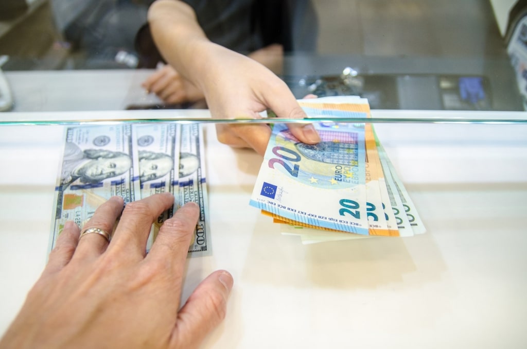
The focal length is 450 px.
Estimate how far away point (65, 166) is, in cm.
38.3
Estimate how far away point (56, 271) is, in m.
0.30
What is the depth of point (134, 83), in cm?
46.9
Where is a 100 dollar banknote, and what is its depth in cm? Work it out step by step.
Position in the image: (194, 184)
Opposite edges: (189, 124), (201, 254)
Size in pixels = √((201 - 189)² + (254 - 124)²) = 131 px
Physical size ≈ 10.9 cm
Distance from the camera = focal length × physical size / size in pixels = 450 × 10.9 / 131 = 37.4 cm
